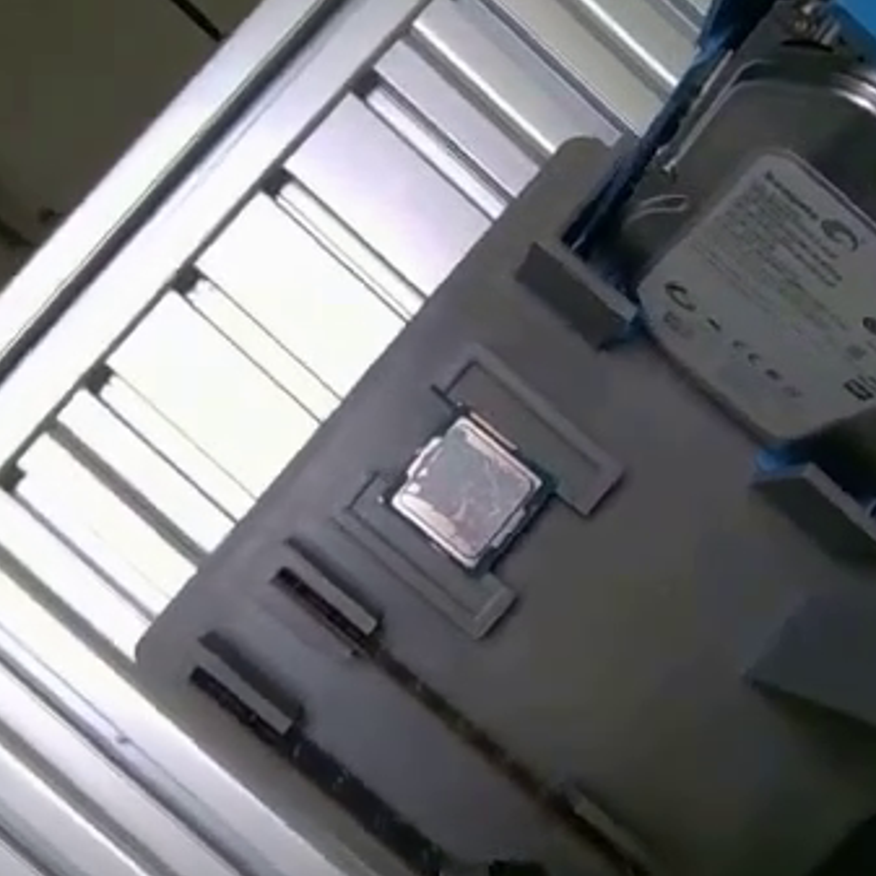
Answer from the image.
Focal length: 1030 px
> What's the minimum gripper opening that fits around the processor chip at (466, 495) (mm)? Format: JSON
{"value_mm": 35}
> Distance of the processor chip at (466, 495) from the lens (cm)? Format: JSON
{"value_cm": 29.0}
